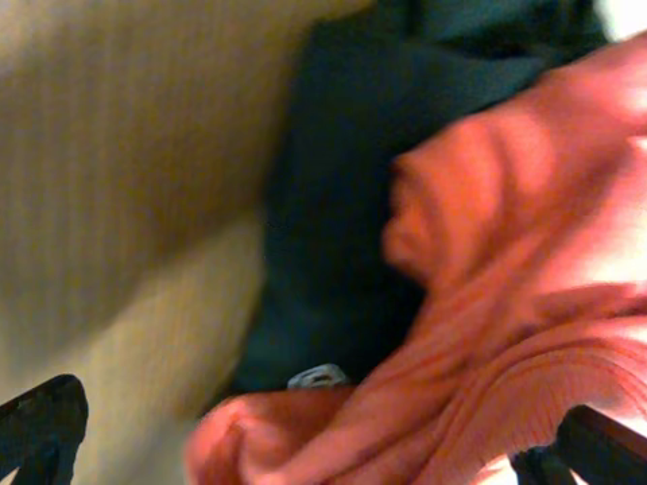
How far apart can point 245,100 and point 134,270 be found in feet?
0.185

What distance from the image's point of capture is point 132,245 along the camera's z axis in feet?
0.376

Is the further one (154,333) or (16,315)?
(154,333)

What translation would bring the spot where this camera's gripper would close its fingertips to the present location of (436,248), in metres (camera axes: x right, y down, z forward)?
(0.038, -0.032, 0.026)

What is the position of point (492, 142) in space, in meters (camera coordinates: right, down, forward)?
(0.045, -0.027, 0.121)

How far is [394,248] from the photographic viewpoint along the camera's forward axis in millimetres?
128

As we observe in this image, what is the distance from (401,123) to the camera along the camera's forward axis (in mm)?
125

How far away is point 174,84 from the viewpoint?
10.3 centimetres

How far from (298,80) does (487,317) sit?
0.083 meters

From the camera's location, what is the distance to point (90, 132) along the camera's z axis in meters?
0.094

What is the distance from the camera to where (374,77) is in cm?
12.3

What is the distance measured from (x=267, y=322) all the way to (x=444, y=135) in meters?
0.086

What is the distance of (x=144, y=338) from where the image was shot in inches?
5.23

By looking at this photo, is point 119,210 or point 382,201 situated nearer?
point 119,210

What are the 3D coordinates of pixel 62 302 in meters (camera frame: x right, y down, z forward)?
(-0.067, 0.015, 0.108)

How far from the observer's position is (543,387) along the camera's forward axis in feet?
0.313

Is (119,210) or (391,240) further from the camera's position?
(391,240)

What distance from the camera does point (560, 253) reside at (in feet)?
0.341

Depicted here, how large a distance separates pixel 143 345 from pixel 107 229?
0.146ft

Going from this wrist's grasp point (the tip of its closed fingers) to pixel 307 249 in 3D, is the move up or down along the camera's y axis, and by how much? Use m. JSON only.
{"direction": "up", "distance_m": 0.032}

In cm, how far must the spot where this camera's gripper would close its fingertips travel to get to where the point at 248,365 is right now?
7.6

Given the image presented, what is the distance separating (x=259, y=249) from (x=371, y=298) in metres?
0.042

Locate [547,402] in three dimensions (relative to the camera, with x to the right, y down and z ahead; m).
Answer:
(0.043, 0.031, 0.086)

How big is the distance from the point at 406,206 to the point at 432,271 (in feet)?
0.064

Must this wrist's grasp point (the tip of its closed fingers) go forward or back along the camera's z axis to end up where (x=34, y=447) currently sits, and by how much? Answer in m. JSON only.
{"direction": "back", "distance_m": 0.022}
